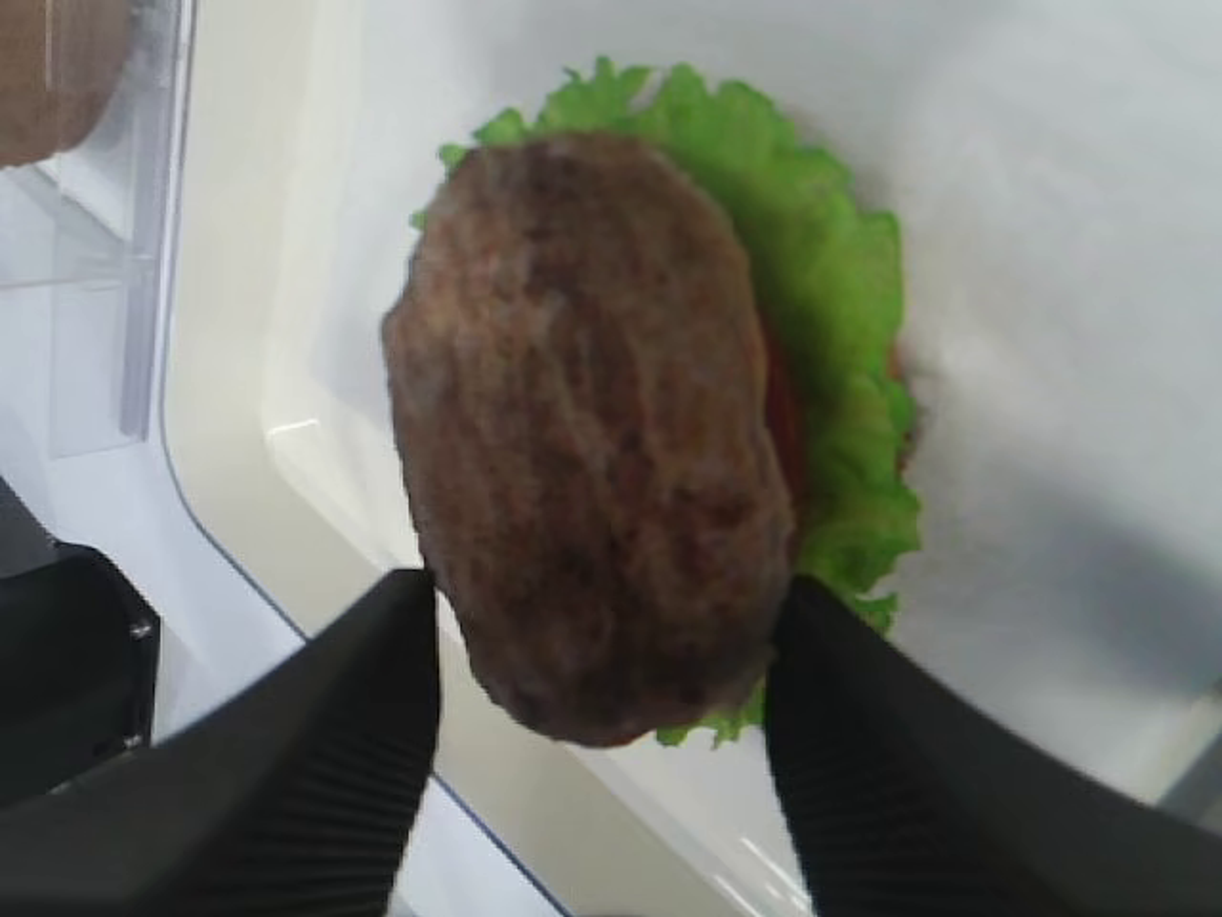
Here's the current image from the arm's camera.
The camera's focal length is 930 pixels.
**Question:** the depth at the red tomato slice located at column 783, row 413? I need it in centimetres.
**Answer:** ~13.2 cm

